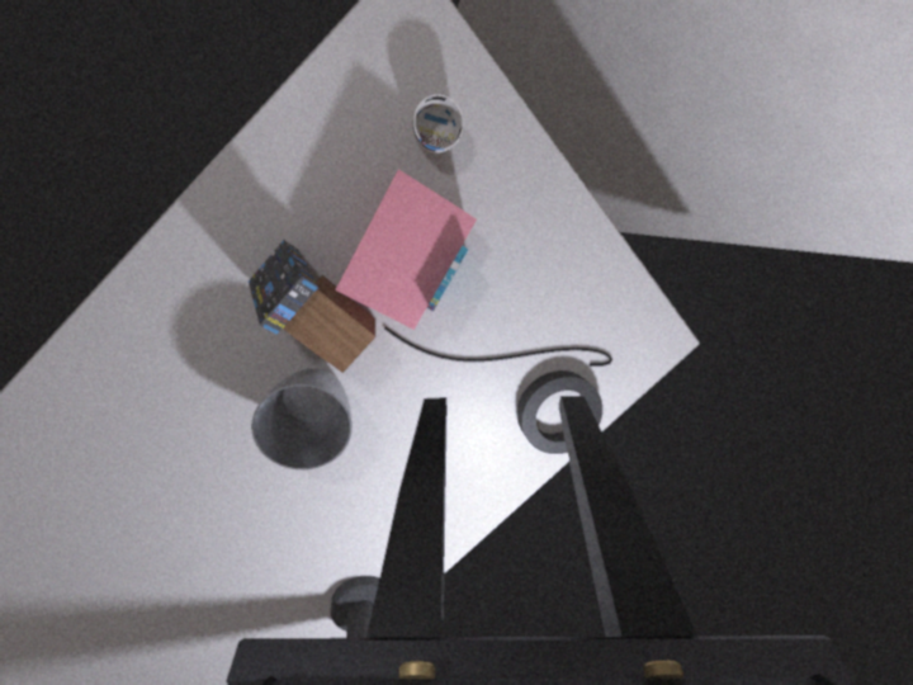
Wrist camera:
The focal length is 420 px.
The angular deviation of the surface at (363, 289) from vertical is 90°.
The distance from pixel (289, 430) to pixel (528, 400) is 29.5 cm.
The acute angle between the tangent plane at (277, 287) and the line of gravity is 26°.
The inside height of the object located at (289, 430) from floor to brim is 7.8 cm.
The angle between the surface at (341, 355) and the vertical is 90°.
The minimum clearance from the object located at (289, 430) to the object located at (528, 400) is 21.8 cm.
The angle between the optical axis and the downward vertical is 20°.
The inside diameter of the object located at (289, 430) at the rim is 9.6 cm.
